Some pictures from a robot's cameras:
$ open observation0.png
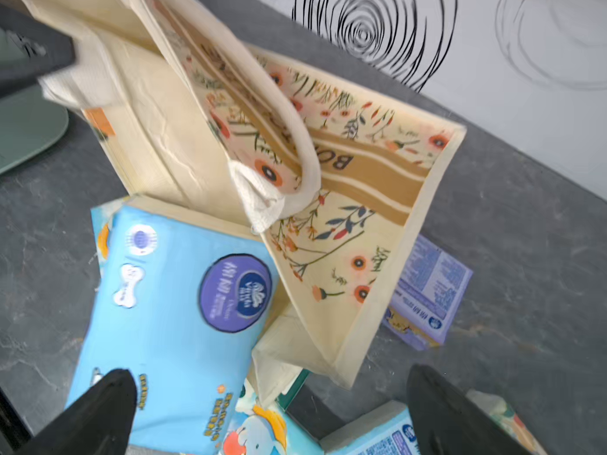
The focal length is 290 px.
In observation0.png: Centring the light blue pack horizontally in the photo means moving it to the right.
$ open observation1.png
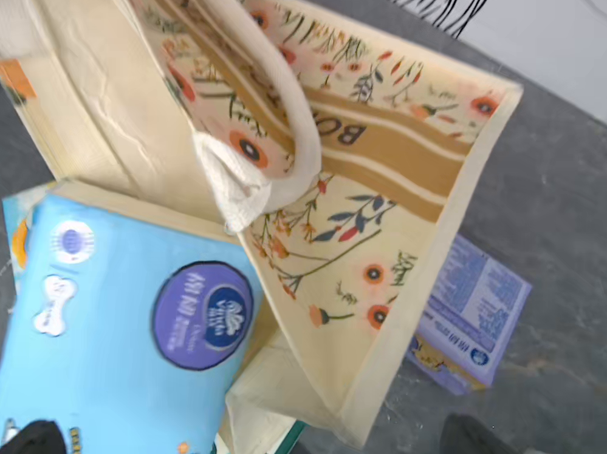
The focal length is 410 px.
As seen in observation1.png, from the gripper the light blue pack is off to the left.
